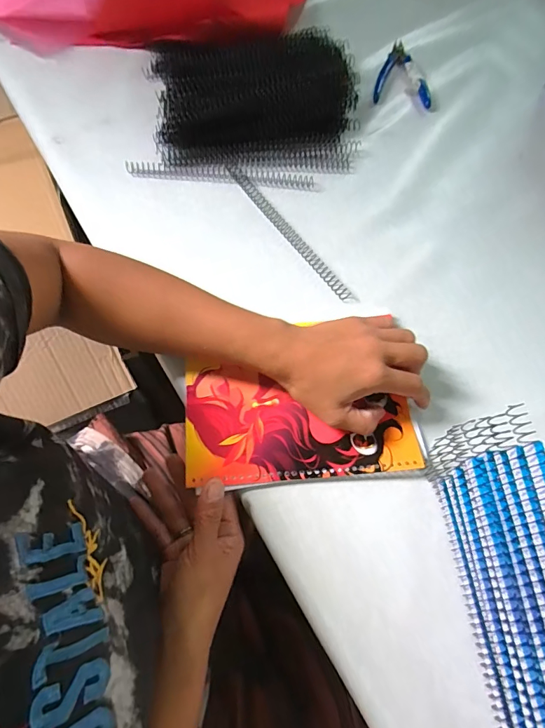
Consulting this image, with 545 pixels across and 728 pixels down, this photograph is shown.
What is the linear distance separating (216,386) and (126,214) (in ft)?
0.783

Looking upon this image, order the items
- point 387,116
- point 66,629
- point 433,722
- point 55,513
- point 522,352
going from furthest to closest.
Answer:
1. point 387,116
2. point 522,352
3. point 433,722
4. point 55,513
5. point 66,629

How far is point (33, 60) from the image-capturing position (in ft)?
1.728

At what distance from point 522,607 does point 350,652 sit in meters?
0.126

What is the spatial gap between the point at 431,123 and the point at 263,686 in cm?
65.2

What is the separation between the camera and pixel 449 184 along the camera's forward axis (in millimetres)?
462

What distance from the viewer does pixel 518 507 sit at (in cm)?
25.5

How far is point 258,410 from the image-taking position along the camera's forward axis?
0.353m

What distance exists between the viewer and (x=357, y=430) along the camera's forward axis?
0.326 meters

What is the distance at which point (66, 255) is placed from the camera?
314 millimetres

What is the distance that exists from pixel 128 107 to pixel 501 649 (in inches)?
24.95

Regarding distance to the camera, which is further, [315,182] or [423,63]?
[423,63]

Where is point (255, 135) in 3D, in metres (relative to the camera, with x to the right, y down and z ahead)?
(-0.020, -0.264, 0.460)

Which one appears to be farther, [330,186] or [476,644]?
[330,186]

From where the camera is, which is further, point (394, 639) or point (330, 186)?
point (330, 186)

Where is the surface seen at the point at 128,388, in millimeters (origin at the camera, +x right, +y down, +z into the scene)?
(-212, 37, 587)

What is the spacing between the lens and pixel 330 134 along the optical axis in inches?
18.54

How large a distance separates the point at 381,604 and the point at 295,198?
40.1 cm

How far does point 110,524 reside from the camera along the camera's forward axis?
0.267 meters

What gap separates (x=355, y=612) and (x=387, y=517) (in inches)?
2.93

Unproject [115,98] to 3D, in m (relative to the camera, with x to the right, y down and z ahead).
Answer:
(-0.191, -0.322, 0.484)

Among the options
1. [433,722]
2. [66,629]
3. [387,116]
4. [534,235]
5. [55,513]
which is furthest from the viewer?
[387,116]

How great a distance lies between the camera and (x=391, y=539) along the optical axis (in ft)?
1.061
